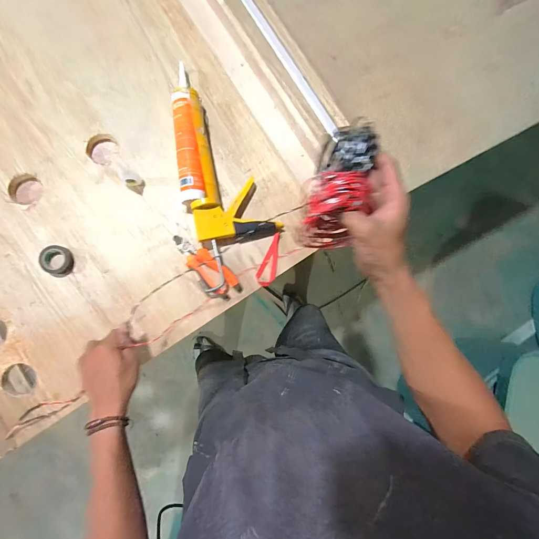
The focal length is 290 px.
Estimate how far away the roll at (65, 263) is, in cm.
53.6
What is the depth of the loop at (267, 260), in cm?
58.1
